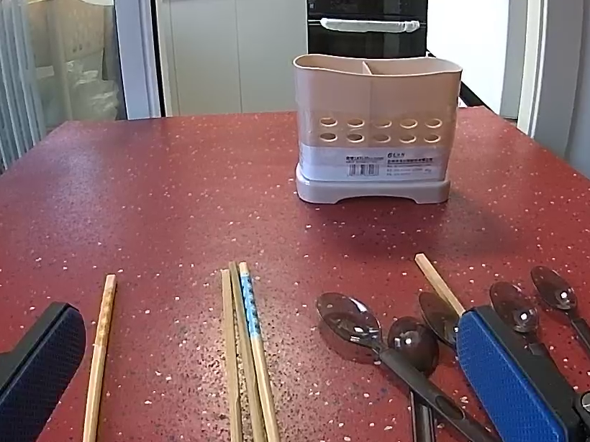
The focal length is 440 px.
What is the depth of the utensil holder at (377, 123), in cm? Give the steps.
Real size ≈ 14.8 cm
Edges: (298, 129), (455, 129)
Apparent size = 455 − 298 = 157 px
Depth = focal length × real size ÷ apparent size = 440 × 14.8 ÷ 157 = 41.5 cm
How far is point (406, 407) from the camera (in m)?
0.209
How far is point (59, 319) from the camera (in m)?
0.091
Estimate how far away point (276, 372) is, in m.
0.240
